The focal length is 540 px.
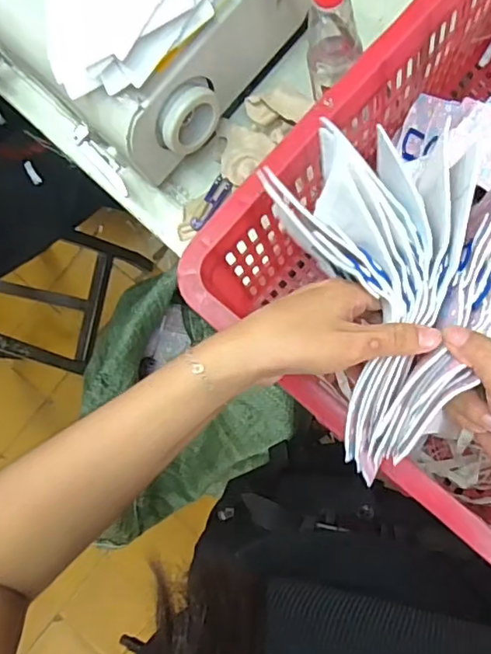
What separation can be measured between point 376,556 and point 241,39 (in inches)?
20.22

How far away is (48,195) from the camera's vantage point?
2.970 ft

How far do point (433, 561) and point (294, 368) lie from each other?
0.214 metres

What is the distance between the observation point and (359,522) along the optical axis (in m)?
0.432

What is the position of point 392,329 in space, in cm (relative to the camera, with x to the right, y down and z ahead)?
(9.1, 0.3, 32.3)

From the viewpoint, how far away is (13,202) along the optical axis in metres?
0.863

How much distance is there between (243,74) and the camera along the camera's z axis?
62.5 centimetres

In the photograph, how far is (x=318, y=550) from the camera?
15.70 inches

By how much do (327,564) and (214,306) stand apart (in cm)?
21.1

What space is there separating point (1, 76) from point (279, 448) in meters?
0.565

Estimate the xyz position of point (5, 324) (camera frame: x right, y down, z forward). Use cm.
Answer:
(-61.5, -0.1, 149.8)

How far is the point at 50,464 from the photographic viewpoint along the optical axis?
0.308 meters

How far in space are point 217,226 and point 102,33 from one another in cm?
21.3

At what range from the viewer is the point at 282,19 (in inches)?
23.51

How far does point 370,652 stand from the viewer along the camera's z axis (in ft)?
0.756

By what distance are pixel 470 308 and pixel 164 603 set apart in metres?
0.255

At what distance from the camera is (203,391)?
31.3 cm

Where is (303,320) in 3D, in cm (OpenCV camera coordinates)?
(3.6, -0.3, 32.1)

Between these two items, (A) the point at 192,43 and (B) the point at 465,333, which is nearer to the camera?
(B) the point at 465,333
